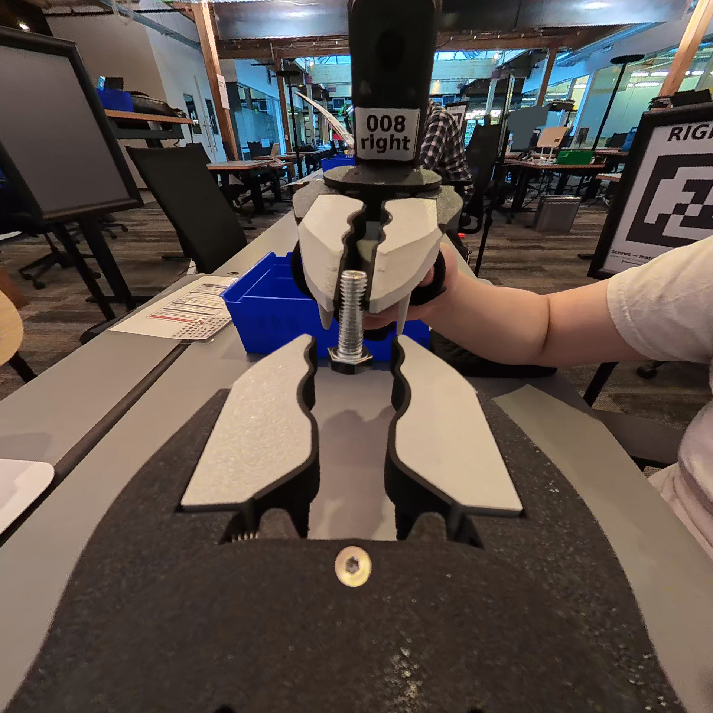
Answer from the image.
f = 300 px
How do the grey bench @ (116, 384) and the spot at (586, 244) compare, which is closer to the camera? the grey bench @ (116, 384)
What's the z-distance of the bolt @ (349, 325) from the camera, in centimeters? approximately 11.2 cm
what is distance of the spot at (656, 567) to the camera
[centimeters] approximately 23.2 cm
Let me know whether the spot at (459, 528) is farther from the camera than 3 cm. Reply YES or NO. YES
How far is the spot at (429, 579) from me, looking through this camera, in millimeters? approximately 48 mm
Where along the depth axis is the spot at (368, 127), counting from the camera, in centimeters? approximately 18.7 cm
